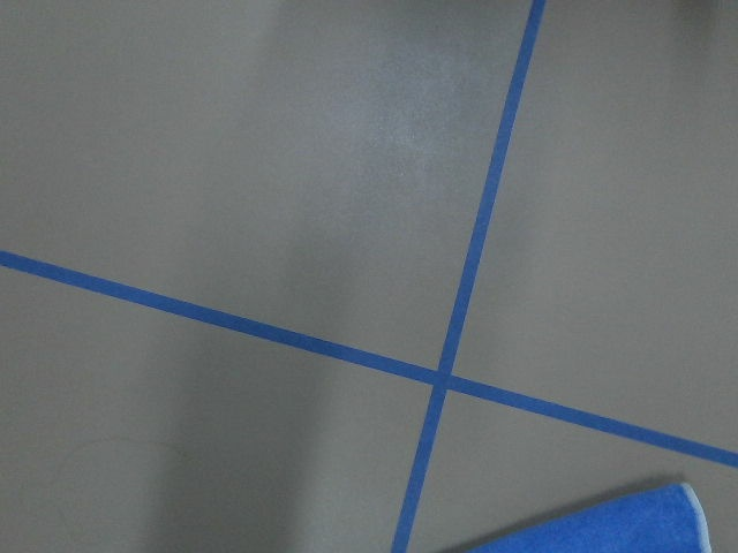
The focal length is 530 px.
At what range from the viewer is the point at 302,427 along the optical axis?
361 mm

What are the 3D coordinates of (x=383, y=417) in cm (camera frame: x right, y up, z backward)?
(0.9, -9.8, -36.5)

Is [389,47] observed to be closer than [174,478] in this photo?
No

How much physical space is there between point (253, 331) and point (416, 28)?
26.1cm

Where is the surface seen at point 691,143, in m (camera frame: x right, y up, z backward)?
(0.246, 0.101, -0.409)

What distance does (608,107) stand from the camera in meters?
0.409

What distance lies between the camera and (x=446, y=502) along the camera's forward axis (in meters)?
0.359

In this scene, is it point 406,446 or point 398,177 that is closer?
point 406,446

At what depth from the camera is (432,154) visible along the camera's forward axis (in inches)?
15.59

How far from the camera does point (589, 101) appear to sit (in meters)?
0.409

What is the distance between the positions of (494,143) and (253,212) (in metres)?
0.186

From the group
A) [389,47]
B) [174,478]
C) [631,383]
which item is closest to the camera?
[174,478]

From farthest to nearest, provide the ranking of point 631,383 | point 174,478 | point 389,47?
point 389,47 → point 631,383 → point 174,478

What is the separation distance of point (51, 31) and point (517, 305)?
15.71 inches

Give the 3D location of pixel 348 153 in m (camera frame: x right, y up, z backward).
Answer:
(-0.016, 0.089, -0.393)

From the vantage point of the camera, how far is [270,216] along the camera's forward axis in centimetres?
38.2

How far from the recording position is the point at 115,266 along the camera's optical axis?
0.371m

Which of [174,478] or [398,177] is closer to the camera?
[174,478]

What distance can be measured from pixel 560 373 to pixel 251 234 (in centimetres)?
24.0

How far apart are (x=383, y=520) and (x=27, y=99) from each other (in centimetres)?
39.0

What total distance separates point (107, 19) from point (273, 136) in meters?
0.156

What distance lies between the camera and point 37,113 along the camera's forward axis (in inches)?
15.16

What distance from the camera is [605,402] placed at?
1.231 feet
